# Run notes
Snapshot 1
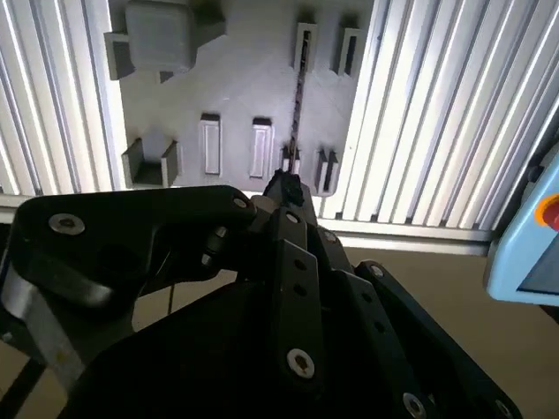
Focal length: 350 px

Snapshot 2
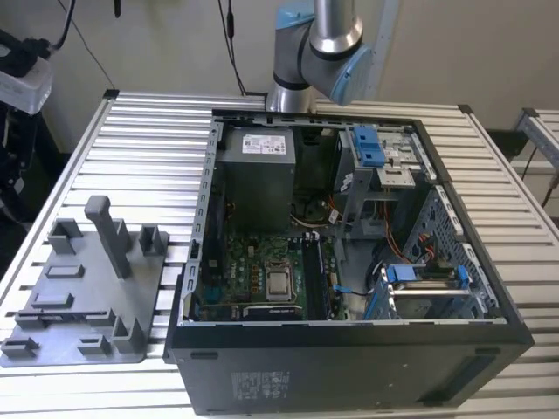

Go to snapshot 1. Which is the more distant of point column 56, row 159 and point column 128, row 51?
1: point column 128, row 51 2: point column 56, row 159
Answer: 2: point column 56, row 159
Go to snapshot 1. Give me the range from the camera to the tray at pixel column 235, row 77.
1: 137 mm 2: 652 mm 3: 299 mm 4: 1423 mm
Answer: 3: 299 mm
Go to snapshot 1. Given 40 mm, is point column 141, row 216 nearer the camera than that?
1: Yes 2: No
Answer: 2: No
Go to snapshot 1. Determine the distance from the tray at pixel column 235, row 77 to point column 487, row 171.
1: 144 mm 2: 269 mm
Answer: 2: 269 mm
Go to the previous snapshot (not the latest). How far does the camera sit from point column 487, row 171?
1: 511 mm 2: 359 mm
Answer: 2: 359 mm
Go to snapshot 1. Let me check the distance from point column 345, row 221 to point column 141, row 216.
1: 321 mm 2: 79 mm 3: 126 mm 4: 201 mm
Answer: 1: 321 mm
